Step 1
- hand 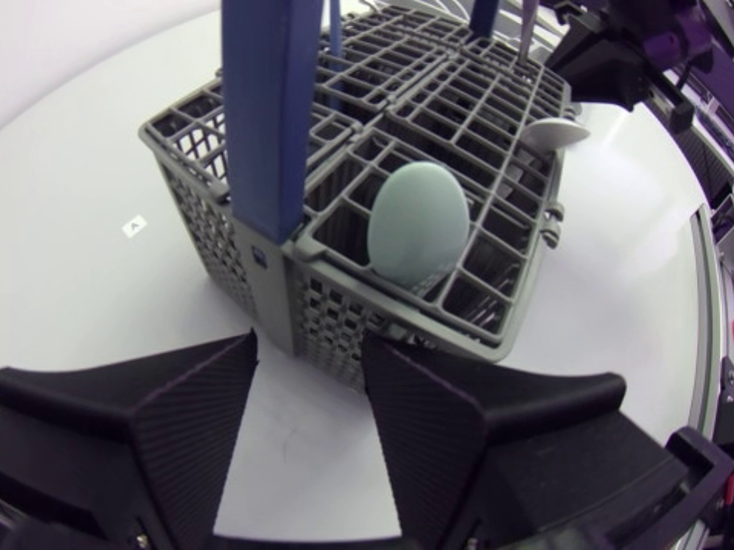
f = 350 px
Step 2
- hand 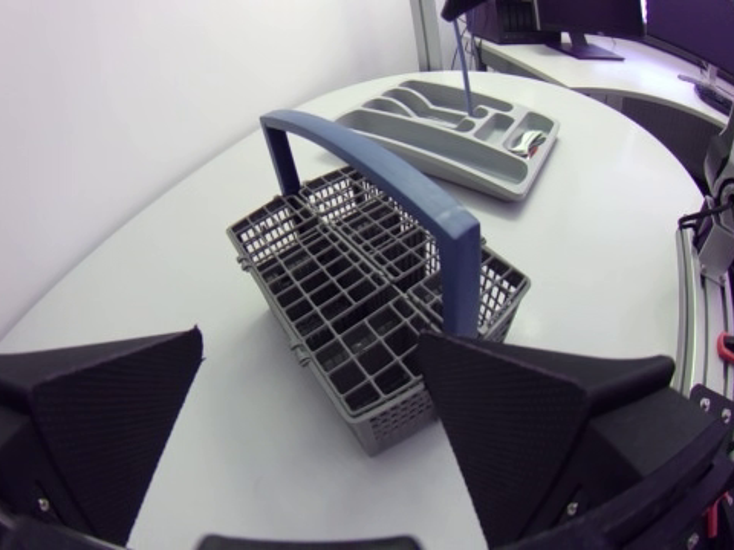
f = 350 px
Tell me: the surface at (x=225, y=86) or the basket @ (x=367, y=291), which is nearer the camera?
The basket @ (x=367, y=291)

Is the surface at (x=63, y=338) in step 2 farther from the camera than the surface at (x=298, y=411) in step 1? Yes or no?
Yes

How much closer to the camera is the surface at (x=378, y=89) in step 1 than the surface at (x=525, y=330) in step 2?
19.5cm

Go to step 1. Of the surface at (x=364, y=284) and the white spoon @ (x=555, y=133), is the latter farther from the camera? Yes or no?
Yes

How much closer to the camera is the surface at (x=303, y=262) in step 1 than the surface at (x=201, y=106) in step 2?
52.8cm

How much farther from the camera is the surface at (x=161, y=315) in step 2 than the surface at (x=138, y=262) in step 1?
19.1cm

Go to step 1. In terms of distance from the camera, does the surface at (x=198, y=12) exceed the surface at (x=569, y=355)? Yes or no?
Yes

